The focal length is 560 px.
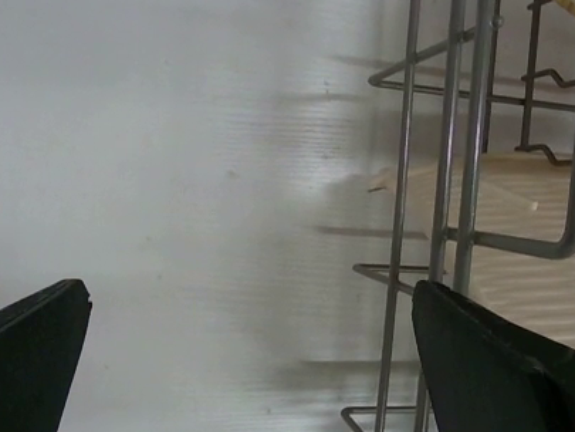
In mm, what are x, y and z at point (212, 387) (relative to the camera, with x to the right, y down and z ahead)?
(-47, 108, 345)

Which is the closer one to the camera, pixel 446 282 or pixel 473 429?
pixel 473 429

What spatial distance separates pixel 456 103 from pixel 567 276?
0.295 ft

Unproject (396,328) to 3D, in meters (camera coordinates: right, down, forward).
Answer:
(0.073, 0.076, 0.371)

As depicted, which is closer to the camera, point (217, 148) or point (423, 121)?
point (217, 148)

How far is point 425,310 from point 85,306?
89mm

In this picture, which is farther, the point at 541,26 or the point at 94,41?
the point at 541,26

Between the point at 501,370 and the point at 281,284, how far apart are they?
0.863ft

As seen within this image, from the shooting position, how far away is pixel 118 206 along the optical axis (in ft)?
1.07

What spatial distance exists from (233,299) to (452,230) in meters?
0.17

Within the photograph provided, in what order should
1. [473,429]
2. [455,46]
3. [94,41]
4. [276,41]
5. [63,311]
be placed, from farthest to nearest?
[276,41] > [94,41] > [455,46] > [63,311] > [473,429]

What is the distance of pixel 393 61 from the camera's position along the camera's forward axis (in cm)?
36.5

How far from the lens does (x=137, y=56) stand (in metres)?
0.32

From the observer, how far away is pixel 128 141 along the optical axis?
0.33 meters

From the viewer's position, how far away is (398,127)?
0.37 m

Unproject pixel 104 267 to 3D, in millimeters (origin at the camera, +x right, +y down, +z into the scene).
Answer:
(-108, 31, 325)

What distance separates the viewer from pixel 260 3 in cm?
34.1

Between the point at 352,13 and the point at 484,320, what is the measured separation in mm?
287

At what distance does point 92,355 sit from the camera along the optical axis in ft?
1.07

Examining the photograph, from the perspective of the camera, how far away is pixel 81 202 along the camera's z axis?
0.32m

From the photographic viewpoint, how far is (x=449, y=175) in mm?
228

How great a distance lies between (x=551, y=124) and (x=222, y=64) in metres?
0.23

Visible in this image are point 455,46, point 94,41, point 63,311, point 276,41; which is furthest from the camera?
point 276,41
